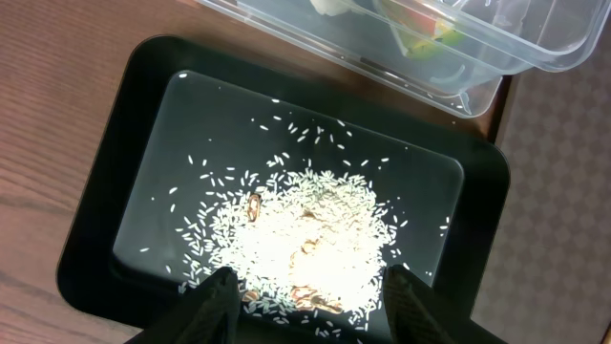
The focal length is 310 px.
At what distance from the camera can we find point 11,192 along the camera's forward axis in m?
0.23

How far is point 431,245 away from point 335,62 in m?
0.17

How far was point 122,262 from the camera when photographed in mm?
233

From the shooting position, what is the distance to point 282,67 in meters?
0.24

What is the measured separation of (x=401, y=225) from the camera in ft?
0.81

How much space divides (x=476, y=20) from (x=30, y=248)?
1.085ft

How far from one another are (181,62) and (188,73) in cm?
1.0

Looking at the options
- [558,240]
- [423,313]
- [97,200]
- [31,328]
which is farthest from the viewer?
[558,240]

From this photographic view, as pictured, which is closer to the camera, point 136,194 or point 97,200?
point 97,200

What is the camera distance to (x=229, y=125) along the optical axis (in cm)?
24.0

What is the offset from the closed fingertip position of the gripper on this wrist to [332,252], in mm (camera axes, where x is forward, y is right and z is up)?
(145, 20, -28)

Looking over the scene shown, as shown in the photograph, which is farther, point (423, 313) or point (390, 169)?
point (390, 169)

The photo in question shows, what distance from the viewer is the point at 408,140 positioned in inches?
9.73

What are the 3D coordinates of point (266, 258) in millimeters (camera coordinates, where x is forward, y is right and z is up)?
(239, -31, -66)

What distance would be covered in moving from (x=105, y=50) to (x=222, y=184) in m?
0.14

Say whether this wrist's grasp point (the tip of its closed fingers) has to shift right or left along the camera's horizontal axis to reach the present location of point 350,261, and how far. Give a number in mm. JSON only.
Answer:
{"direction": "right", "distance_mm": 35}

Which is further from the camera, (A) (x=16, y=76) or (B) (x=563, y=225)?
(B) (x=563, y=225)

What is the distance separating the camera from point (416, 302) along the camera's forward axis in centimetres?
6.9

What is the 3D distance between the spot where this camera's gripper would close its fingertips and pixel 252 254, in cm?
15.2

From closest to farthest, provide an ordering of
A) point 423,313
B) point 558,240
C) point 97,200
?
point 423,313 < point 97,200 < point 558,240

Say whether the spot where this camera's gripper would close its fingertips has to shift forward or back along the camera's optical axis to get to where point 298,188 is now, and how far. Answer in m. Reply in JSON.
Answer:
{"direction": "forward", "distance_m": 0.147}

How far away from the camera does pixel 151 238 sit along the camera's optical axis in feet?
0.77

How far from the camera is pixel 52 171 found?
233 millimetres

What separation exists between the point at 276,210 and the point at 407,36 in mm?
152

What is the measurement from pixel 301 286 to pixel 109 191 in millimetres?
154

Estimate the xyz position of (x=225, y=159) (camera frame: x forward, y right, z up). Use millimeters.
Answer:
(239, -63, 10)

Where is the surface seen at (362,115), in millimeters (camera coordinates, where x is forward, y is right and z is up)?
(235, 41, 44)
